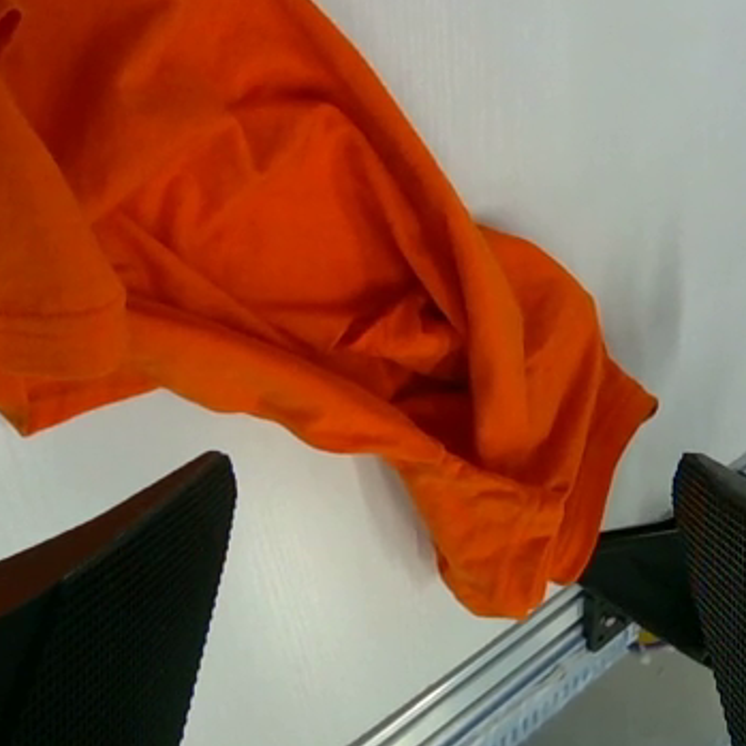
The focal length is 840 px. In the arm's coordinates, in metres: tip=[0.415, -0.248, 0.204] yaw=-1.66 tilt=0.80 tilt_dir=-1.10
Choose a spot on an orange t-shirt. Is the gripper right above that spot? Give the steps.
Orange t-shirt: pixel (95, 172)
Where the gripper would land: (95, 227)
Error right in the picture: about 0.000 m
Error up in the picture: about 0.020 m
Picture right, in the arm's axes = (cos(yaw), sin(yaw)) = (cos(-1.66), sin(-1.66)) = (-0.089, -0.996)
Picture up, in the arm's axes = (-sin(yaw), cos(yaw)) = (0.996, -0.089)
Move = error right * picture right + error up * picture up = 0.000 * (-0.089, -0.996) + 0.020 * (0.996, -0.089) = (0.020, -0.002) m
Goal = tip + move = (0.415, -0.248) + (0.020, -0.002) = (0.435, -0.250) m
Distance to move = sqrt(0.020^2 + (-0.002)^2) = 0.02010 m
Lined up (within 0.02 m)? 0.02010 >= 0.02, so no
